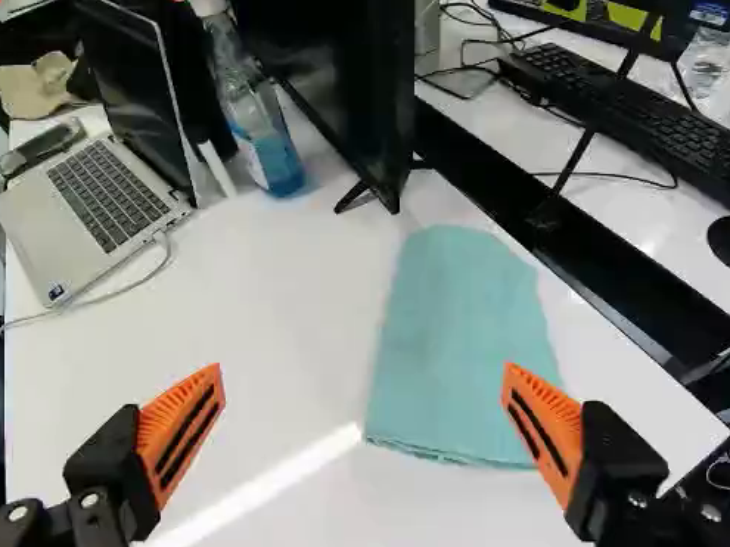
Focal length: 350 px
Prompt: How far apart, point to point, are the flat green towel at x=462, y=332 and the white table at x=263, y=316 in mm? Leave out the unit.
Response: 220

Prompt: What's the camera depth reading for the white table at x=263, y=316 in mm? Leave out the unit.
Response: 400

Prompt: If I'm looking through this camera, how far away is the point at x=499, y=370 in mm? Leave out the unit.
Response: 320

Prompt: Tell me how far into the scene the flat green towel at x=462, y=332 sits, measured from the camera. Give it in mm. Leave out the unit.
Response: 344

